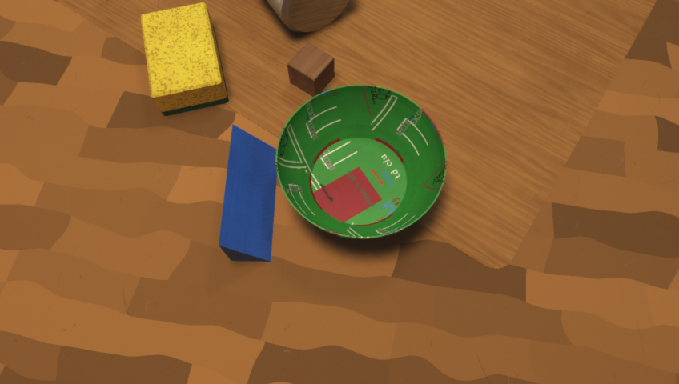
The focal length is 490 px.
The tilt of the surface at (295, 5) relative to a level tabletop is 90°.
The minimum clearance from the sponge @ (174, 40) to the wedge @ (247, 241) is 0.048 meters.
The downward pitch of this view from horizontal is 68°.
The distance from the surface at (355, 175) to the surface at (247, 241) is 0.100 meters.
